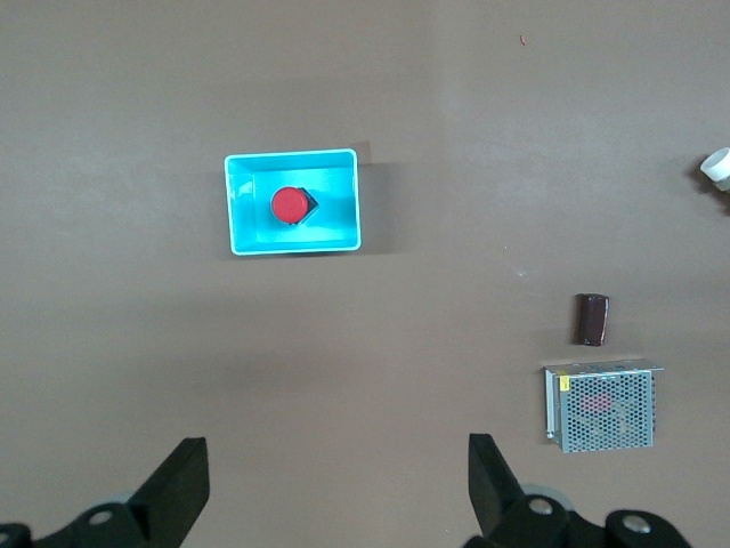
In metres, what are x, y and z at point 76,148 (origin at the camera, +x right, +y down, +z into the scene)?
(-0.367, -0.163, 0.551)

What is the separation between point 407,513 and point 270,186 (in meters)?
0.467

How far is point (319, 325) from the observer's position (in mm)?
567

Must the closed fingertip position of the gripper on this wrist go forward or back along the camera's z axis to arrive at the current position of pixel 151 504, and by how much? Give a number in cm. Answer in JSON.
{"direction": "back", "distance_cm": 5.0}

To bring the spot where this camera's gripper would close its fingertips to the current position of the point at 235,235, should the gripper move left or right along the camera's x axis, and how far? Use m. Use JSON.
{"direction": "left", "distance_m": 0.137}

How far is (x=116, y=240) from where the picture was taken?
564 mm

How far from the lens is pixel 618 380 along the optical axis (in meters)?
0.523

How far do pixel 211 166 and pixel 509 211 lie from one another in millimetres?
372

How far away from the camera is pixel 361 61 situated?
52.6 centimetres

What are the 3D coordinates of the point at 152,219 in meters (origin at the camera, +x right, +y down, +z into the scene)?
(-0.275, -0.075, 0.559)

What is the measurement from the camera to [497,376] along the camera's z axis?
566 millimetres

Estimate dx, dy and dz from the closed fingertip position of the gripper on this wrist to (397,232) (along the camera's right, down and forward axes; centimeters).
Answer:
(4.6, -12.0, 38.5)

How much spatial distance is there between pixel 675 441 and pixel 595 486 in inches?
4.63

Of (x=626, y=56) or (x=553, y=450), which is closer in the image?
(x=626, y=56)

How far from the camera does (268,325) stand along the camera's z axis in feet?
1.869

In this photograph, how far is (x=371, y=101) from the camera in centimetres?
53.1

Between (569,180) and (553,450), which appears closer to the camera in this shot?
(569,180)

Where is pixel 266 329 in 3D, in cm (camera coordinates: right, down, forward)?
(-13.2, 6.5, 57.0)

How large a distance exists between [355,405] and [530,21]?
51.5cm

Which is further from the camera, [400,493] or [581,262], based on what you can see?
[400,493]

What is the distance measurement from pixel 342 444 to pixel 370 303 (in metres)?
0.194

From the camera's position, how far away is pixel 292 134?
21.24 inches

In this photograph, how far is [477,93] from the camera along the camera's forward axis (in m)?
0.525

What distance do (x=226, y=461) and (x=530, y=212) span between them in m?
0.514

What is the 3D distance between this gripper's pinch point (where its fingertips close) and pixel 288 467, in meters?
0.480
